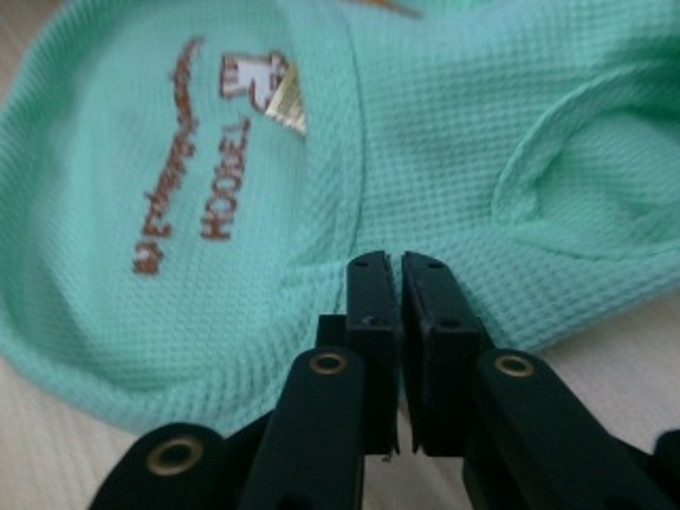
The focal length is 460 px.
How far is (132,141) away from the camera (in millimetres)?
131

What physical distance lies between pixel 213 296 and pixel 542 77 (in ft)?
0.28

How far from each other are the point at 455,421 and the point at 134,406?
0.200ft

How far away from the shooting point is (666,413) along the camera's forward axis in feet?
0.33

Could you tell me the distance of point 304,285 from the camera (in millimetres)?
100

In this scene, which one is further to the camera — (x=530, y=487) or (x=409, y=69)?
(x=409, y=69)

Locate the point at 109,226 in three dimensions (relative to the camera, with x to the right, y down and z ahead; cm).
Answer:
(-5.7, -0.7, 11.5)

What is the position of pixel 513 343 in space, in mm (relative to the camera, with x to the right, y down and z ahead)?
(32, 16, 86)

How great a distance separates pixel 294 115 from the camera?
12.6 cm

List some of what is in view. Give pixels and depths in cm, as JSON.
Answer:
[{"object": "garment", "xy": [162, 160], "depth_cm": 12.6}]

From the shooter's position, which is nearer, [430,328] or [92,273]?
[430,328]

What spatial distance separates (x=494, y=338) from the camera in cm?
8.6

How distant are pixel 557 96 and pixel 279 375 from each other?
82mm

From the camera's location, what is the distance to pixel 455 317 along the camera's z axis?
74 millimetres

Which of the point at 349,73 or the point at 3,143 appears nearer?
the point at 349,73

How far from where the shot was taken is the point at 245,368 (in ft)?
0.30

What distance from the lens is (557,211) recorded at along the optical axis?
10.2 centimetres

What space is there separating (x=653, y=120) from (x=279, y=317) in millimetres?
95
